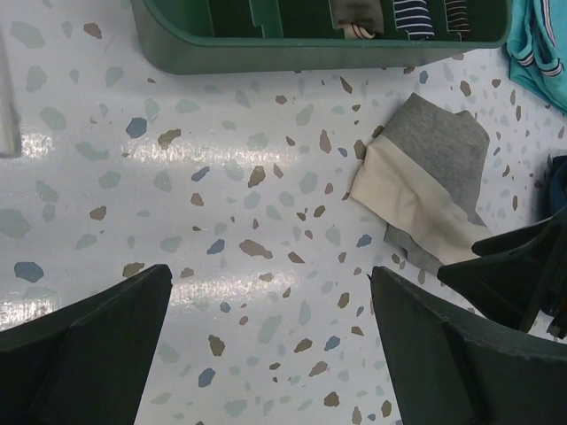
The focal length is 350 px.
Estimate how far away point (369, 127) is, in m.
0.336
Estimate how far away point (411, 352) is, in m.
0.102
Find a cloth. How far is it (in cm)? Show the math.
Position in the image: (420, 173)
Edge pixels: (389, 240), (482, 128)
Apparent size = √((482 − 389)² + (240 − 128)²) = 146 px
Actual size ≈ 13.4 cm
Depth = focal length × actual size ÷ apparent size = 350 × 13.4 ÷ 146 = 32.1 cm
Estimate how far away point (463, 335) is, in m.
0.076
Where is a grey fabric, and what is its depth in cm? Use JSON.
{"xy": [347, 15], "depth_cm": 24.1}
